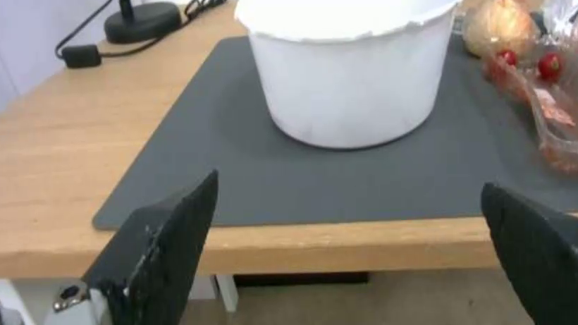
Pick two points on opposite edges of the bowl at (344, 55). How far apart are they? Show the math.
Real size ~ 18.1 cm
Opposite edges: (253, 55), (445, 55)
Size in the image = 445 - 253 = 192 px
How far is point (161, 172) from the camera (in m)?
0.332
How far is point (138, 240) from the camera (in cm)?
8.8
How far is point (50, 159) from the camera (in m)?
0.372
